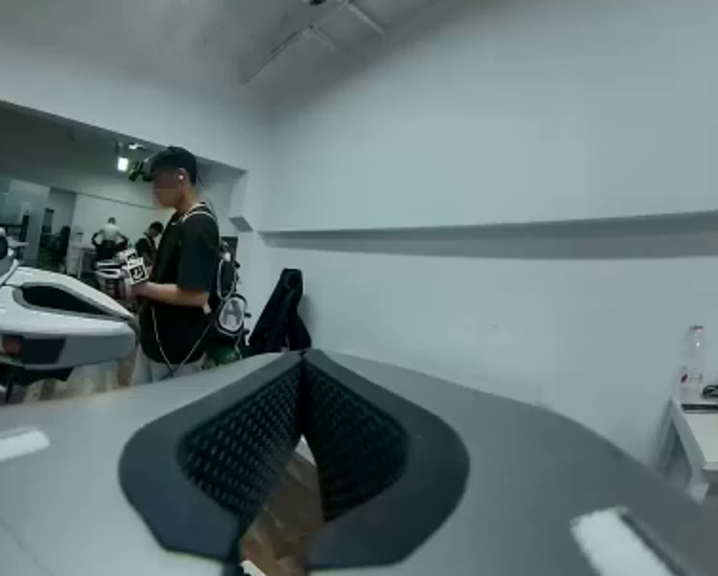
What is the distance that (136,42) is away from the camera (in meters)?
1.555

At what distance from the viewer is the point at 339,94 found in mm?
2097

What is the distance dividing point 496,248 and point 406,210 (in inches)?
21.77

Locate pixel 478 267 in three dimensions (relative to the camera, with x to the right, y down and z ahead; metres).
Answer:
(0.656, -0.090, 1.557)

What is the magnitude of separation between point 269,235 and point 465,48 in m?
2.505

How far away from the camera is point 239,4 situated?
5.044 feet

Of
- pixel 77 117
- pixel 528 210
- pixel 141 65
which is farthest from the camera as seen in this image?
pixel 141 65

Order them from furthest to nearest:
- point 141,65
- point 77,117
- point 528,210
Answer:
point 141,65 > point 77,117 > point 528,210

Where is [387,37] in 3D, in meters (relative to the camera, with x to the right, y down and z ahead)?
(0.312, -1.938, 1.722)

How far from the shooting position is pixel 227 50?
7.082 feet

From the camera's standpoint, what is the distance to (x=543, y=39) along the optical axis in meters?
1.028

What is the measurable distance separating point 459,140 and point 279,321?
1.725 meters

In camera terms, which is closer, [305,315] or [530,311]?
[530,311]

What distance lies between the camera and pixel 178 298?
1.024 meters

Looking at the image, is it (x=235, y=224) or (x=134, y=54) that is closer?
(x=134, y=54)

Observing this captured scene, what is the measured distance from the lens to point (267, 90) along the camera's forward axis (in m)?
2.808

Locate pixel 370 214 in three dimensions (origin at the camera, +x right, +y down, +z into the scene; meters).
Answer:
(0.084, -0.486, 1.886)

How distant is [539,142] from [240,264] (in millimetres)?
3066

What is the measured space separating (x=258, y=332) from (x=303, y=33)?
247.5cm

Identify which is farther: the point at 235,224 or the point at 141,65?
the point at 235,224

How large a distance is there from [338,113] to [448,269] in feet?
5.183

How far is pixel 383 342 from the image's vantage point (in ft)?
6.551

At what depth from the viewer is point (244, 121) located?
268.8 centimetres
